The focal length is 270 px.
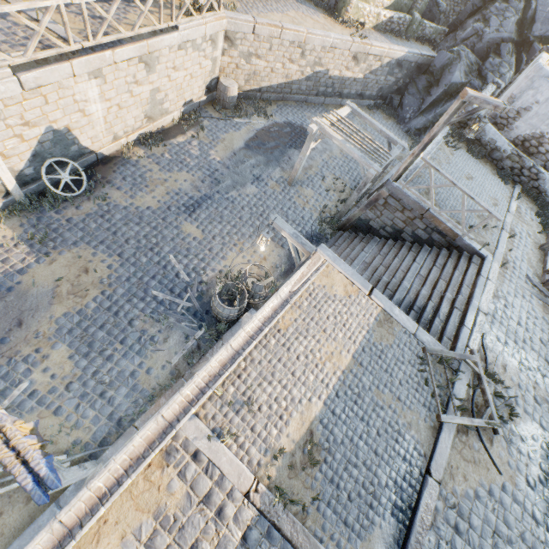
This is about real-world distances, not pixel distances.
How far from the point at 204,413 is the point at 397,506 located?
11.9 ft

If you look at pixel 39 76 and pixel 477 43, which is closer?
pixel 39 76

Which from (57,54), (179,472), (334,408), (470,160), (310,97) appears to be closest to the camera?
(179,472)

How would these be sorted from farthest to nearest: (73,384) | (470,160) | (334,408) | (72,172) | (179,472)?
(470,160) → (72,172) → (73,384) → (334,408) → (179,472)

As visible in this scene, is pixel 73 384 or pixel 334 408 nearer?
pixel 334 408

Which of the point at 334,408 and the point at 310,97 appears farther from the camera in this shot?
the point at 310,97

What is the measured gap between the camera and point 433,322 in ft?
24.3

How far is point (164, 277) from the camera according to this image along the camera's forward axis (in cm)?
877

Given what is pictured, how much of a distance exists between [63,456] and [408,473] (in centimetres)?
697

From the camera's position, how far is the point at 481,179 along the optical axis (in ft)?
38.2

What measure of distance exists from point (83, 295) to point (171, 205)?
4.30 metres

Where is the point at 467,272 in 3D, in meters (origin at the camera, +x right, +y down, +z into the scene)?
(6.03, -0.07, 8.55)

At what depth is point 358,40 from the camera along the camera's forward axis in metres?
15.2

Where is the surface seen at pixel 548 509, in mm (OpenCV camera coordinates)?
(5382, 4607, 5391)

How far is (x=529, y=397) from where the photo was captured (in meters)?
6.62

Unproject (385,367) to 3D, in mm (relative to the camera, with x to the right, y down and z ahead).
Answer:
(2373, 1988, 5863)

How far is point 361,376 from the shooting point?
5.60 m

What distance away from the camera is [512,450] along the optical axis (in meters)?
5.78

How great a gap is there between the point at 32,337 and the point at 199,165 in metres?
8.36

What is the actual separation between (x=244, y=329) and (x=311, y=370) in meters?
1.54

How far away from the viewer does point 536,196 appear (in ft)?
39.7

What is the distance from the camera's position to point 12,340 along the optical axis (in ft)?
22.3

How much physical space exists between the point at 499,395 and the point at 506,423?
1.86 ft
